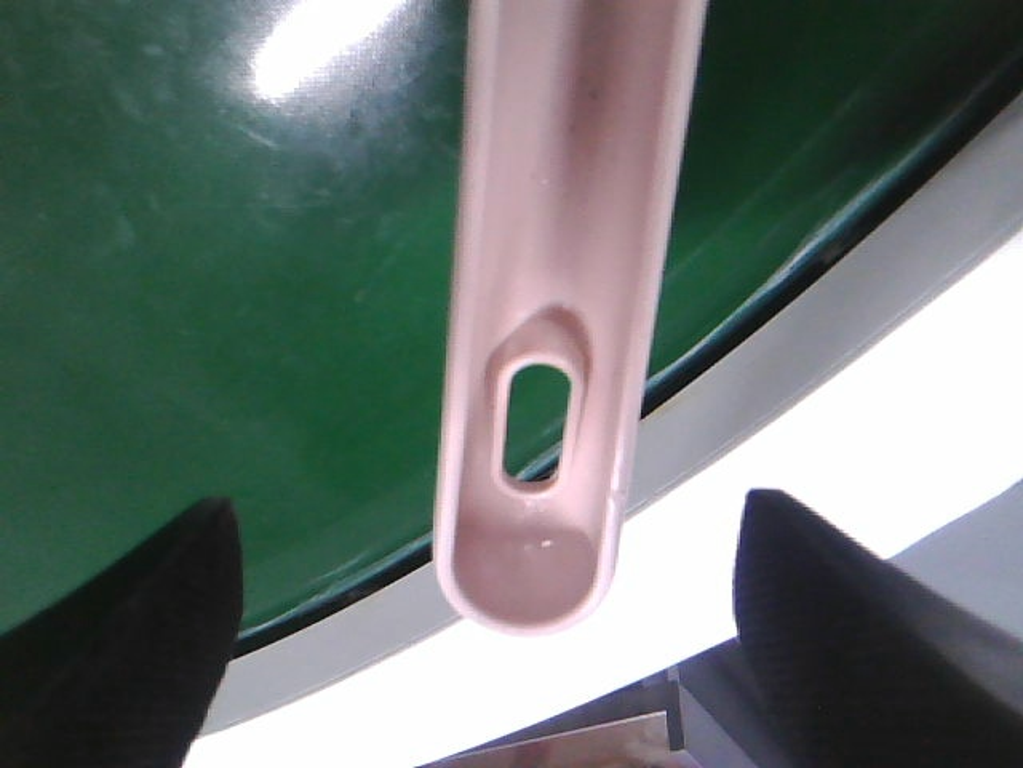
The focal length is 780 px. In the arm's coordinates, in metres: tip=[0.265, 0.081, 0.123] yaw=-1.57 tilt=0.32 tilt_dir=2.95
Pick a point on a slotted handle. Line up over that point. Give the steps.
Slotted handle: at (581, 84)
Spot straight below the gripper: (498, 447)
Gap right in the picture ≈ 0.011 m
Gap up in the picture ≈ 0.049 m
Picture right, in the arm's axes = (cos(yaw), sin(yaw)) = (cos(-1.57), sin(-1.57)) = (0.001, -1.000)
Picture up, in the arm's axes = (-sin(yaw), cos(yaw)) = (1.000, 0.001)
Move = gap right × picture right + gap up × picture up = 0.011 × (0.001, -1.000) + 0.049 × (1.000, 0.001) = (0.049, -0.011) m
Goal = tip + move = (0.265, 0.081) + (0.049, -0.011) = (0.314, 0.070) m
Distance to move = √(0.049² + (-0.011)²) = 0.050 m
Lined up before the move (within 0.02 m)? 0.050 ≥ 0.02, so no
